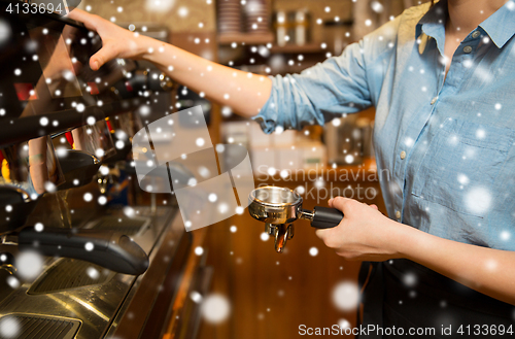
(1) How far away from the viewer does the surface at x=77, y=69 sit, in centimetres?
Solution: around 43.6 cm
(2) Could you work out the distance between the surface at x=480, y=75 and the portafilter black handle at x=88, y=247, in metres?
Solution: around 0.424 m
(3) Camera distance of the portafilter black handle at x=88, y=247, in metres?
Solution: around 0.391 m
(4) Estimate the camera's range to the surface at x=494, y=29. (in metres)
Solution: around 0.409 m
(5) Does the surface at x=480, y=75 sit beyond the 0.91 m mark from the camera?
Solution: no
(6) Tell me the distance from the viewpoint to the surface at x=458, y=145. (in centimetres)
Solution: around 41.8 cm
